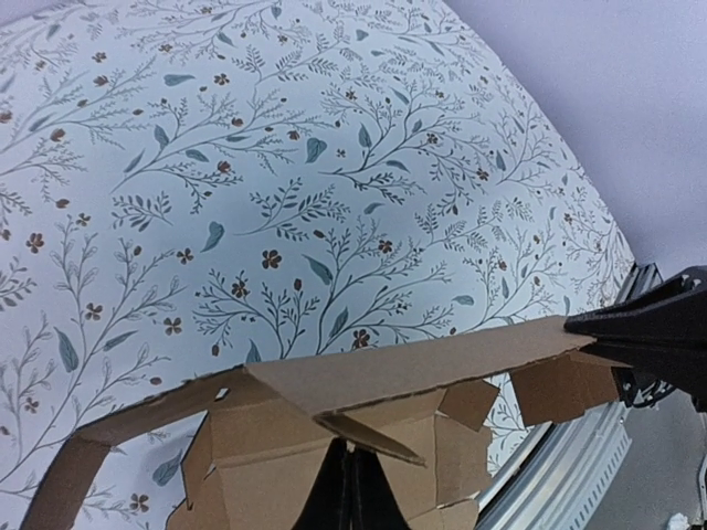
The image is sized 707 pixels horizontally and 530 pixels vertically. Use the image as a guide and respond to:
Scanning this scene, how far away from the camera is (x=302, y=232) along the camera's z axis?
313 mm

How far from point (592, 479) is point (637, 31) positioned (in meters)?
0.660

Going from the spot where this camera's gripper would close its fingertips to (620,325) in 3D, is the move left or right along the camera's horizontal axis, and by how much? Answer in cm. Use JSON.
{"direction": "right", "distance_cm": 11.1}

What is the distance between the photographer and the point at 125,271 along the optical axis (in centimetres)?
24.8

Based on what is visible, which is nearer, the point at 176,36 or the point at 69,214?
the point at 69,214

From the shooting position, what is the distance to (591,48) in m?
0.486

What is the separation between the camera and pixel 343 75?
40.3cm

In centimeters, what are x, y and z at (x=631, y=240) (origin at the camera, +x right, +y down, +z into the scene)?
(53.8, -3.7, 58.3)

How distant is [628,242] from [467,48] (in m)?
0.469

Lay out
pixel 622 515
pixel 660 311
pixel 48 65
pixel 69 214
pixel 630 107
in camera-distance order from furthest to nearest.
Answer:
pixel 630 107
pixel 622 515
pixel 48 65
pixel 69 214
pixel 660 311

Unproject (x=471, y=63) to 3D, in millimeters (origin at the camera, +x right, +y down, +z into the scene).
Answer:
(193, -313, 526)

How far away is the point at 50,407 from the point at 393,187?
1.167 feet

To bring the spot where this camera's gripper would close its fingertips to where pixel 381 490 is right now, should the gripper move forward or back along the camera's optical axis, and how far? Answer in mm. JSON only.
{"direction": "back", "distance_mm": 26}

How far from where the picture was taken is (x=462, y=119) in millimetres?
455

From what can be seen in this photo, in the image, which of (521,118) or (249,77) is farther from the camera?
(521,118)

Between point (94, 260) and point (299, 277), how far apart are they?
165 millimetres

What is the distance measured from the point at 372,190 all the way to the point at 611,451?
0.443m

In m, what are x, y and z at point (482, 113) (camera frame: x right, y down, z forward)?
(0.185, -0.205, 0.480)

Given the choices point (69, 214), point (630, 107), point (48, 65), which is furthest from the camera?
point (630, 107)

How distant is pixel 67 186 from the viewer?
9.78 inches

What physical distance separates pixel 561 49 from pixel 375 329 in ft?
1.986

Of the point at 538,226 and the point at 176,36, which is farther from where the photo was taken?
the point at 538,226

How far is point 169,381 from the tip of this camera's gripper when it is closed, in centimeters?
19.4

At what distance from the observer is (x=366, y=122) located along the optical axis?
0.387m

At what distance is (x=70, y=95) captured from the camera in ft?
0.893

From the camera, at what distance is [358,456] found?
0.259 ft

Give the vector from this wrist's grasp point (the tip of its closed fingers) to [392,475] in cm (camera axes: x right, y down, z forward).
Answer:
(3.2, 11.1, 16.0)
